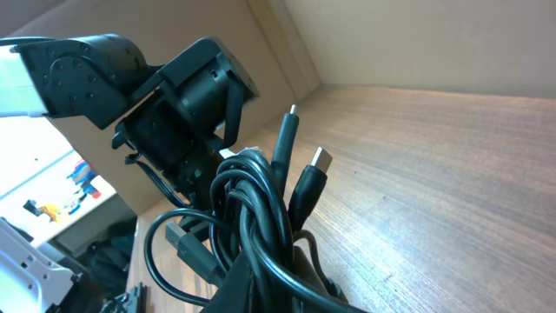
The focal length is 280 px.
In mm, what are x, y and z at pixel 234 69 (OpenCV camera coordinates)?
(-33, -69, 227)

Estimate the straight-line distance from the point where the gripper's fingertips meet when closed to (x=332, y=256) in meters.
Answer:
0.337

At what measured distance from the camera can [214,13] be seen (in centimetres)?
85.5

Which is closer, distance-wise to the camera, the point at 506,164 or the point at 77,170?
the point at 506,164

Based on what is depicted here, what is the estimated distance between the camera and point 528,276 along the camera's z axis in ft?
0.876

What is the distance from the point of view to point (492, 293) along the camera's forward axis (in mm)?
271

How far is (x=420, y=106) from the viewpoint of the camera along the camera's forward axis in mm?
590

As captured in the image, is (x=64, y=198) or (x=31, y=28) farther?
(x=64, y=198)

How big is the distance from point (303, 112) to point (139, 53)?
664 mm

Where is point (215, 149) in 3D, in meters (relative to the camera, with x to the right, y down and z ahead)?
(-0.057, -0.006, 0.267)

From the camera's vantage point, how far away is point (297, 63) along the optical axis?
3.193 ft

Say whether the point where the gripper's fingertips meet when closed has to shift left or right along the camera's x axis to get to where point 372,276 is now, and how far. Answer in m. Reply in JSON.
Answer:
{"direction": "right", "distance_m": 0.121}

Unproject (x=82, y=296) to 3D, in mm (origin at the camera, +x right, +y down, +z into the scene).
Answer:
(-269, 196, 390)

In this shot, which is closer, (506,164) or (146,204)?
(506,164)

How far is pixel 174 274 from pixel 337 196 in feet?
1.183

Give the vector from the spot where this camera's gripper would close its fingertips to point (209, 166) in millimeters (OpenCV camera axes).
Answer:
(-61, -25, 170)

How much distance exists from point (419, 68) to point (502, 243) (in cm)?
43.2

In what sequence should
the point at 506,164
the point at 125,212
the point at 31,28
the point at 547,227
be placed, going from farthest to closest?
the point at 125,212 → the point at 31,28 → the point at 506,164 → the point at 547,227

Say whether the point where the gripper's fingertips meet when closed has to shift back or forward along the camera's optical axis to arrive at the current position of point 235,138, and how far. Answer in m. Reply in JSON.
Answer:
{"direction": "forward", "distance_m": 0.163}

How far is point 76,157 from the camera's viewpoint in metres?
1.947

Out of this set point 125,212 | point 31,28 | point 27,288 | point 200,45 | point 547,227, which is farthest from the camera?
point 125,212

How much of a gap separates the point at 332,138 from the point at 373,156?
0.152 meters

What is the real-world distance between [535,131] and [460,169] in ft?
0.366

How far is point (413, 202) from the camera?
40.3 cm

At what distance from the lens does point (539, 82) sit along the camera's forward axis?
0.440 m

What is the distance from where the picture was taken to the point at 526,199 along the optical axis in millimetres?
325

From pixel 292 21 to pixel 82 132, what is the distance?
731mm
